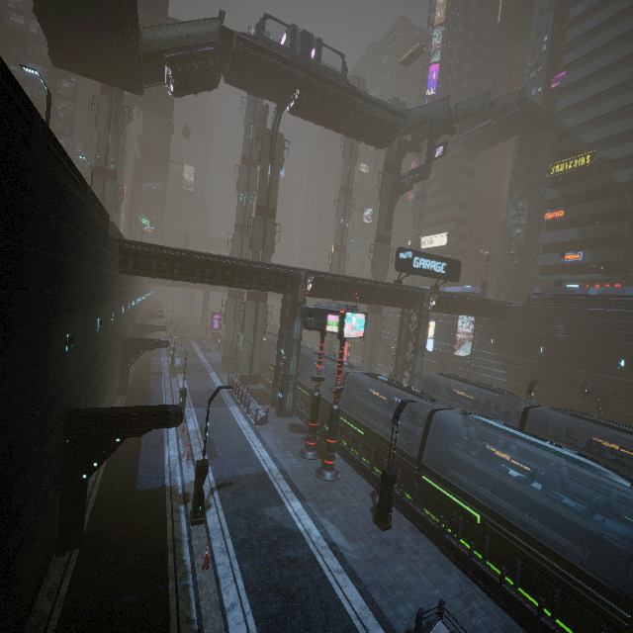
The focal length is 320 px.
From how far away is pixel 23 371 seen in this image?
24.0 ft

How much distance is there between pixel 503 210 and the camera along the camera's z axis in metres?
65.2

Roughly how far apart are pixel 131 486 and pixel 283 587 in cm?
893

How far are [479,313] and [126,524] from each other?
116ft

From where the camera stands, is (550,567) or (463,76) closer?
(550,567)

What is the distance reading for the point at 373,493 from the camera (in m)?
16.6

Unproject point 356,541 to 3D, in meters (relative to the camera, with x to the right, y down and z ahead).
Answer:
(1.64, 9.24, 12.99)

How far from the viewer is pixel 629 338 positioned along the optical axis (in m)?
27.5

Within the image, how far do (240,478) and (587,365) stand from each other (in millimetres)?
33033

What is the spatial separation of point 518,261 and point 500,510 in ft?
146

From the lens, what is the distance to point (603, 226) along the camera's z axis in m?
37.6

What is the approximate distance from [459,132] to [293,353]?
130 feet

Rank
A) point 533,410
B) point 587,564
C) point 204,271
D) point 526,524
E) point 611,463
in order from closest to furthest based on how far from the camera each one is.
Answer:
point 587,564 < point 526,524 < point 611,463 < point 533,410 < point 204,271

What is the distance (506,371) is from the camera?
36906 mm

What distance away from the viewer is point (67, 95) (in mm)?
48781

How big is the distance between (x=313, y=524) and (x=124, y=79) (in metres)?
33.8

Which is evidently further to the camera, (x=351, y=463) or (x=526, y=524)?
(x=351, y=463)

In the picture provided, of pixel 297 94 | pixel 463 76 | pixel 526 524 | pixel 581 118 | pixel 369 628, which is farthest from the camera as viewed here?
pixel 463 76

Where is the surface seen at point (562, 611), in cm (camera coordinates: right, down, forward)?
(815, 979, 1049)

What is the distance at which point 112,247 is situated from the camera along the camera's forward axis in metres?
17.0

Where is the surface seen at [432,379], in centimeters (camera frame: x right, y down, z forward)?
(960, 519, 2616)

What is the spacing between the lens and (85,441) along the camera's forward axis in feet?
35.6

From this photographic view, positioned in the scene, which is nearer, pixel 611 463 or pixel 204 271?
pixel 611 463
